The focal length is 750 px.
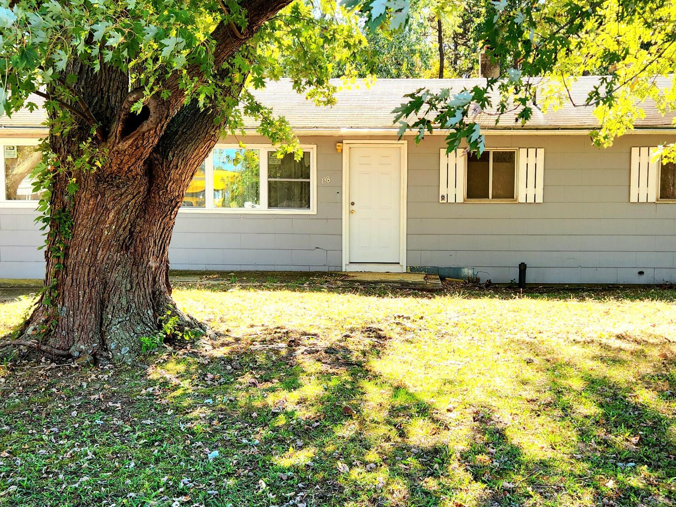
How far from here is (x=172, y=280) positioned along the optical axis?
1277 centimetres

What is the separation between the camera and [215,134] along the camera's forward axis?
7.09 meters

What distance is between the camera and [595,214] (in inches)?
510

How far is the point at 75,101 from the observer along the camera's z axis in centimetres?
578

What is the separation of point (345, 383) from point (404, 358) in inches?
37.4

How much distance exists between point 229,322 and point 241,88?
3.05 m

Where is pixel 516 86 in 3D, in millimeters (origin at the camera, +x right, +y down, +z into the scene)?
(795, -739, 3315)

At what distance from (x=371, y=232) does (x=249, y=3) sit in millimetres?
7953

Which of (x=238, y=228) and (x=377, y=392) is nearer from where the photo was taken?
(x=377, y=392)

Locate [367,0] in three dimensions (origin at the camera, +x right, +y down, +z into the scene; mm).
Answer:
(100, -833, 2517)

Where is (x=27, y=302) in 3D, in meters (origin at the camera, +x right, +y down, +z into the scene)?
(-4.10, 0.66, 10.30)

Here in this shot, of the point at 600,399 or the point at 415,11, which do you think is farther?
the point at 600,399

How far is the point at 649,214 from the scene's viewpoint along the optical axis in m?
12.8

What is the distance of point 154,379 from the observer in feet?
20.7

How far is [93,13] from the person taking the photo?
356 cm

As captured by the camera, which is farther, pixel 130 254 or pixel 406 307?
pixel 406 307

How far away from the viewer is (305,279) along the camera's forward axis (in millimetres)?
12753

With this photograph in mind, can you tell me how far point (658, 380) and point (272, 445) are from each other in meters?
3.44

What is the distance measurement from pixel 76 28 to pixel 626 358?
5643mm

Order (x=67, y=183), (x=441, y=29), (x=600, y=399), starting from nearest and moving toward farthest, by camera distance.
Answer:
(x=600, y=399)
(x=67, y=183)
(x=441, y=29)

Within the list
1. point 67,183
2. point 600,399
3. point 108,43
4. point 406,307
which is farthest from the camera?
point 406,307

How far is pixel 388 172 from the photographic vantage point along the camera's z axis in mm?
13534

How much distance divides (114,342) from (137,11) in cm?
388
